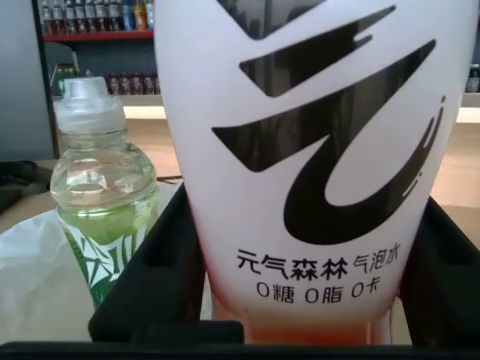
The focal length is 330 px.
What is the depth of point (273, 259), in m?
0.071
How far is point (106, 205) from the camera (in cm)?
19.8
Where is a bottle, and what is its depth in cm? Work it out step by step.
Pixel: (104, 175)
Opposite edges: (57, 203), (151, 165)
Size in pixels = √((151 − 57)² + (203 − 165)²) = 101 px
Real size ≈ 6.2 cm
Depth = focal length × real size / size in pixels = 330 × 6.2 / 101 = 20.3 cm
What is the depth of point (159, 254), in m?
0.083
